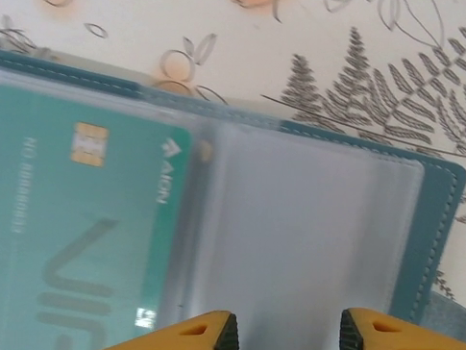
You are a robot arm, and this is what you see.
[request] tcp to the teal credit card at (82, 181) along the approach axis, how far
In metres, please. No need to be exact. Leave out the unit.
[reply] 0.03
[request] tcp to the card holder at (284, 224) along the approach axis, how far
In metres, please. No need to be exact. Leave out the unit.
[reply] 0.03
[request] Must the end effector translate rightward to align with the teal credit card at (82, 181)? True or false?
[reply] false
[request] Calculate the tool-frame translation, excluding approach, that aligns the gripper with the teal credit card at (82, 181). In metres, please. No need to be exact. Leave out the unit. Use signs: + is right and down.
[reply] (-0.06, -0.03)
